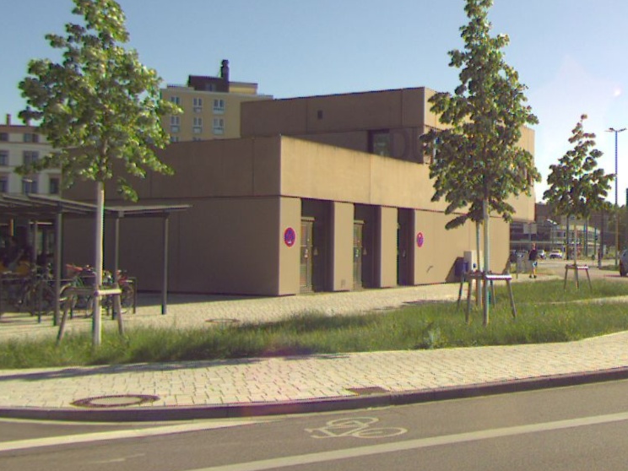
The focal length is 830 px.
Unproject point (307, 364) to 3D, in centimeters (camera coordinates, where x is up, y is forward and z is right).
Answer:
(-150, 1031, -5)

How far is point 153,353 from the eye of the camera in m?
12.3

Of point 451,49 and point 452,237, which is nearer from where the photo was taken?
point 451,49

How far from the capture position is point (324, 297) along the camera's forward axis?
2314 cm

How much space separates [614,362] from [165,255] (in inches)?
769

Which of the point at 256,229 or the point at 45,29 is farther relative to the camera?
the point at 256,229

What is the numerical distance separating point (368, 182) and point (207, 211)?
5909 mm

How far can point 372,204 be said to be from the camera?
2979 centimetres

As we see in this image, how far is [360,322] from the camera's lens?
15.5 meters

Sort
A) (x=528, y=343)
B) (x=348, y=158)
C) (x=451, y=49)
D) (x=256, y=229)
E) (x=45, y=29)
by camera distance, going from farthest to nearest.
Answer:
(x=348, y=158), (x=256, y=229), (x=451, y=49), (x=45, y=29), (x=528, y=343)

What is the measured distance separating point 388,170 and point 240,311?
461 inches

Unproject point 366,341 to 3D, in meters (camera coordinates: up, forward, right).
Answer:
(-1.56, 12.77, 0.83)

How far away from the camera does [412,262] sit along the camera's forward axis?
105 ft

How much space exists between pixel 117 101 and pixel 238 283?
510 inches

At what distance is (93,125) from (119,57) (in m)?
1.08

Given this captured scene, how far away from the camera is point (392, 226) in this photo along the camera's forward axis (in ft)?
101

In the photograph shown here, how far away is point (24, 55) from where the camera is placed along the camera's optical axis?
44.2 feet

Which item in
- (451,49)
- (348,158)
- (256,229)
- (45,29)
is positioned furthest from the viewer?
(348,158)

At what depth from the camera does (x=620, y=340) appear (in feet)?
38.8

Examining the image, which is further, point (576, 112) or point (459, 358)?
point (576, 112)

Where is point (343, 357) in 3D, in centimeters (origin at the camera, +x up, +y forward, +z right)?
(-153, 1098, 41)

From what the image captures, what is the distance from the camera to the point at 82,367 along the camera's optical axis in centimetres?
1083

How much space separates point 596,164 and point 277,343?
16988 mm
